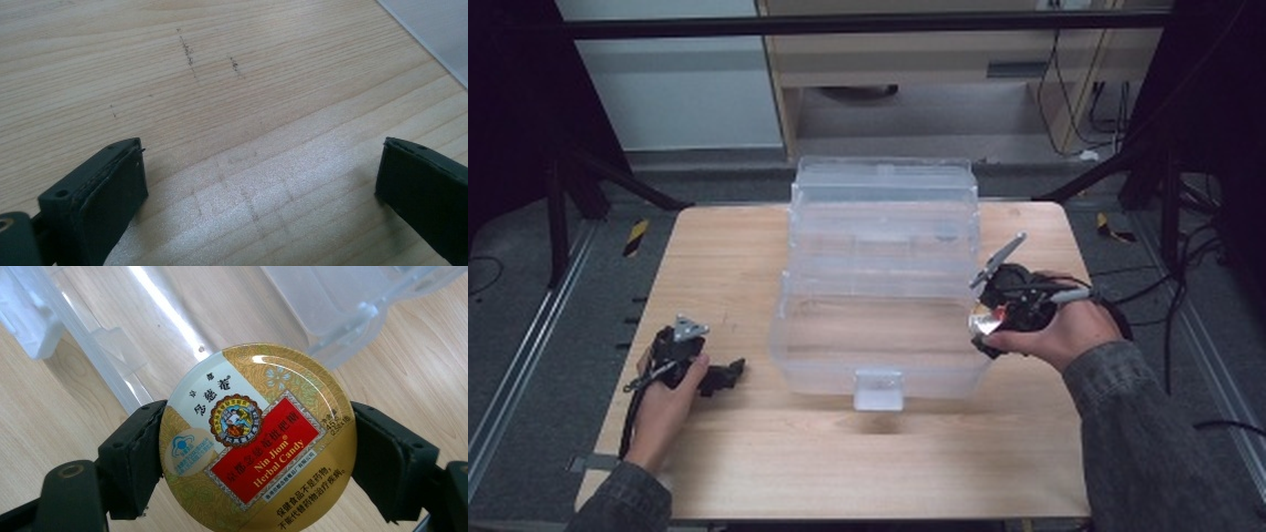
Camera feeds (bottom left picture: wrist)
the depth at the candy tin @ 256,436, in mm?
76 mm
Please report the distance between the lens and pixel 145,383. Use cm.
23.5 cm
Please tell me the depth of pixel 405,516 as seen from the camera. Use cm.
6.7 cm
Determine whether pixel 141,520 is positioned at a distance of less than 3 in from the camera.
No
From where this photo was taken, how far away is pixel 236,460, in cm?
7.7 cm
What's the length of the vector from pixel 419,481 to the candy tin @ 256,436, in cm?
4.5 cm
